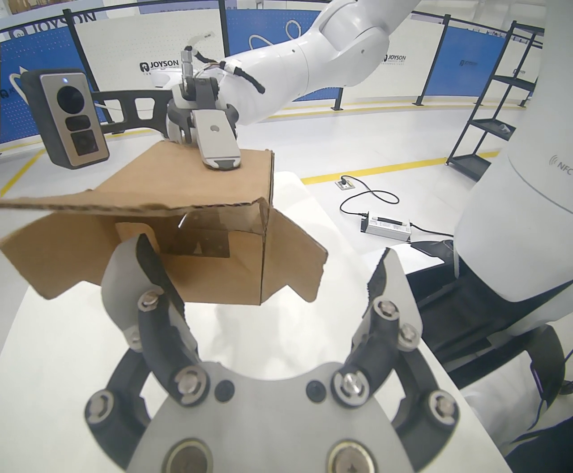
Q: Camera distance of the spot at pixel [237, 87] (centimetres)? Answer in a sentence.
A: Along the camera's viewing axis, the spot at pixel [237, 87] is 25.2 centimetres out.
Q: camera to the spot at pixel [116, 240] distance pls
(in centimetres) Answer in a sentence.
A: The depth of the spot at pixel [116, 240] is 10.3 centimetres.
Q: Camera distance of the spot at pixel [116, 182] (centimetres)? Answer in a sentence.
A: From where the picture was taken, the spot at pixel [116, 182] is about 9.7 centimetres away.
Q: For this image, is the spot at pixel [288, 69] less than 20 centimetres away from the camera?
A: No
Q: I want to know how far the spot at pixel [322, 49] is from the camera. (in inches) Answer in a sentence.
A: The range from the camera to the spot at pixel [322, 49] is 11.6 inches.
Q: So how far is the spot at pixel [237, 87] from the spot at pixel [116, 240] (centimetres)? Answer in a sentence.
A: The spot at pixel [237, 87] and the spot at pixel [116, 240] sit about 23.9 centimetres from each other.
